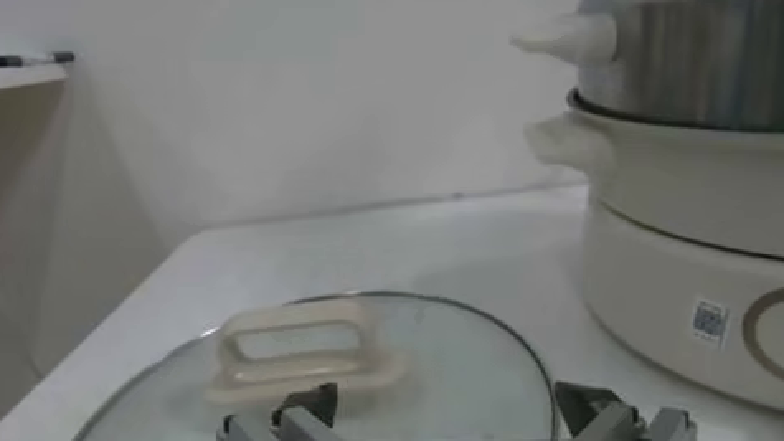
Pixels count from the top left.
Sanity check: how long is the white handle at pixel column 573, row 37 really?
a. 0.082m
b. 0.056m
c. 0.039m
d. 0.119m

b

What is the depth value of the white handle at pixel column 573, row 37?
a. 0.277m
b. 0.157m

a

